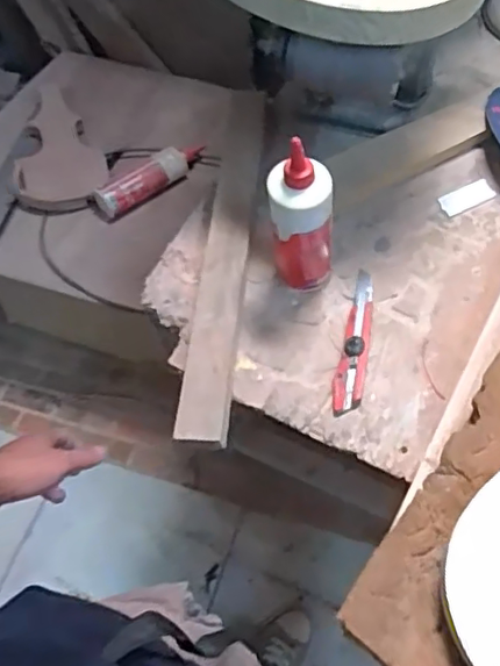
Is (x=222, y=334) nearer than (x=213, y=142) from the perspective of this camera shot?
Yes

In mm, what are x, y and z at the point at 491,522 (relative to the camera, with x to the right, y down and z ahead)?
(199, 151, 536)

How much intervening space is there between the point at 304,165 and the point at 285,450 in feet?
2.295

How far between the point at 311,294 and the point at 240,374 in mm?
127

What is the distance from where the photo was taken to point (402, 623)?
54.7 cm

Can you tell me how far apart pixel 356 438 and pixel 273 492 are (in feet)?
2.352

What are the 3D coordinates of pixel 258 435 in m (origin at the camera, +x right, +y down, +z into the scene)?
(0.026, 0.171, 1.214)

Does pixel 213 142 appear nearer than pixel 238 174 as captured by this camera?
No

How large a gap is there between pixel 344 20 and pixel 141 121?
2.873 feet

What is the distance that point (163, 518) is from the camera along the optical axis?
54.71 inches

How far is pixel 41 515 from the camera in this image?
141.9 cm

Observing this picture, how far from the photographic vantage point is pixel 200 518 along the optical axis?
138.7 centimetres

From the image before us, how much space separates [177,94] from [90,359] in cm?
60.5

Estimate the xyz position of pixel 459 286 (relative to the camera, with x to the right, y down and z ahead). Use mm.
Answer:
(259, -59, 773)

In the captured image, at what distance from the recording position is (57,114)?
1358mm

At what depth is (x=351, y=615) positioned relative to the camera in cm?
55.5

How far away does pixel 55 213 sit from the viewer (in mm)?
1302

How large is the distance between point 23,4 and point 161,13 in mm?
298

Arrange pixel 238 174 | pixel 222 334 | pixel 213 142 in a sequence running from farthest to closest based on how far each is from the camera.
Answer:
pixel 213 142, pixel 238 174, pixel 222 334

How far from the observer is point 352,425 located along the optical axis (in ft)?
2.387

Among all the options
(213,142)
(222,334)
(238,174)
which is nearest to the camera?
(222,334)

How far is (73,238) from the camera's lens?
131.9 centimetres
